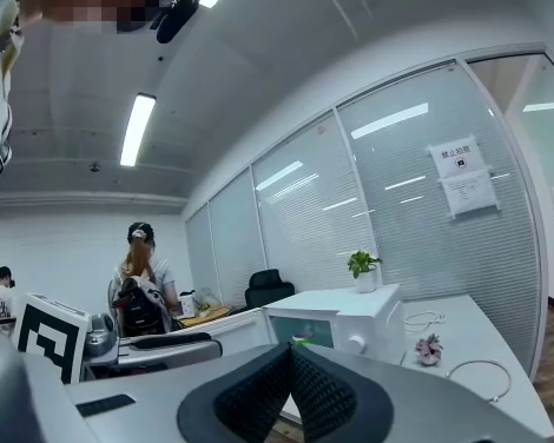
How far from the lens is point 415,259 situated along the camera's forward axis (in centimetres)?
98.6

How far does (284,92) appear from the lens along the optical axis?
197.1 cm

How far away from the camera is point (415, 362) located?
380 millimetres

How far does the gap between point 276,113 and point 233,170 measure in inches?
37.03

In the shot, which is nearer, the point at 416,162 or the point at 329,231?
the point at 416,162

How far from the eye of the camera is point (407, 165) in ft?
3.534

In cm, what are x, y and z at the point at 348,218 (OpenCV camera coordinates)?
(56.2, -3.3, 135.3)

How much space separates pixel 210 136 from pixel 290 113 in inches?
74.39

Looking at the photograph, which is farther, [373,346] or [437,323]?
[437,323]

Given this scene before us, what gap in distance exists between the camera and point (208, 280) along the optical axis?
2902 millimetres

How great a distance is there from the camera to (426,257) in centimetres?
93.8

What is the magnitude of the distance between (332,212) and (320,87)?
4.368 ft

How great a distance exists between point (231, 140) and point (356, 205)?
2136mm

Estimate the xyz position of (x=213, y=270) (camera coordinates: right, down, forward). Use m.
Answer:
(-1.035, 0.773, 2.747)

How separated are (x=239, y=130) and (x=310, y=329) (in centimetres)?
269.0

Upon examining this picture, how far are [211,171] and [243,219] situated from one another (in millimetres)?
1282

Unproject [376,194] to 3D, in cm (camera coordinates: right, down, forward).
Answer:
(73.1, -21.5, 121.8)

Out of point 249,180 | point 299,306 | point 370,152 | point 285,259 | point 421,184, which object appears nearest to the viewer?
point 299,306

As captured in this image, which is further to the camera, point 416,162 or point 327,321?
point 416,162

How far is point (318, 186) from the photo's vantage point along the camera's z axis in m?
1.563

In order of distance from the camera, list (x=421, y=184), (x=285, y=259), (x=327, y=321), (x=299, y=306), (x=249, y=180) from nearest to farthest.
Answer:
(x=327, y=321), (x=299, y=306), (x=421, y=184), (x=285, y=259), (x=249, y=180)

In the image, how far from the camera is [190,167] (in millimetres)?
3659

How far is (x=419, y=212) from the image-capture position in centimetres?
100.3
